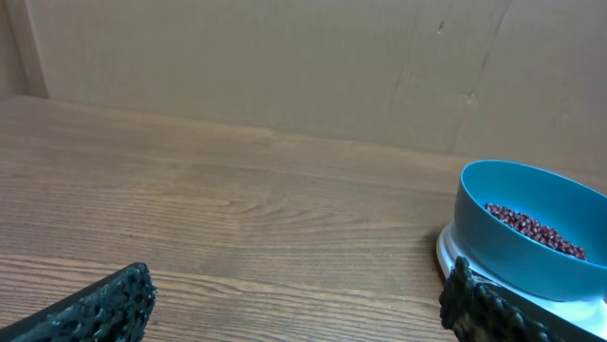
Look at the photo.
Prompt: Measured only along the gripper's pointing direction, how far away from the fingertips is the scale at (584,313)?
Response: 12.2 cm

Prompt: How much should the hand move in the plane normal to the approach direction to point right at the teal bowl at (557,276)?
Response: right 20.4 cm, down 11.2 cm

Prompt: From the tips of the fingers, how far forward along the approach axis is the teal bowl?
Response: 11.3 cm

